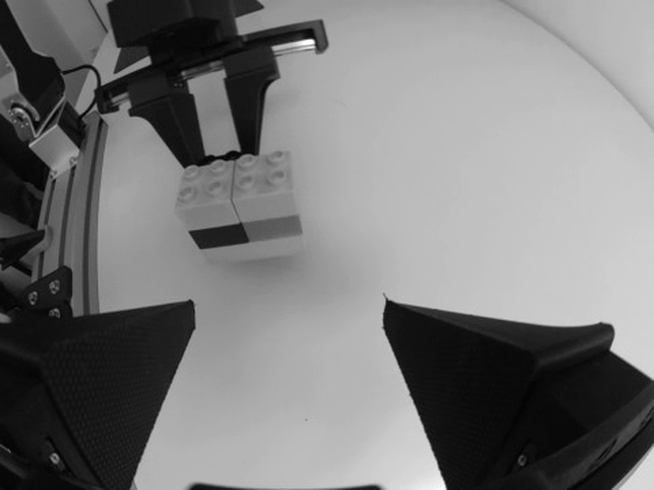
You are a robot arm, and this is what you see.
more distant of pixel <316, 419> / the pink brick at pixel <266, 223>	pixel <316, 419>
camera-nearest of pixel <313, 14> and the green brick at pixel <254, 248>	the green brick at pixel <254, 248>
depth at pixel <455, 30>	40 cm
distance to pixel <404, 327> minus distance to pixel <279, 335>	-12 cm
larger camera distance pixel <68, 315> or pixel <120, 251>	pixel <120, 251>
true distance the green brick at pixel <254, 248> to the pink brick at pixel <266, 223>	2 cm
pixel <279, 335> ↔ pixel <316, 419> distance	7 cm
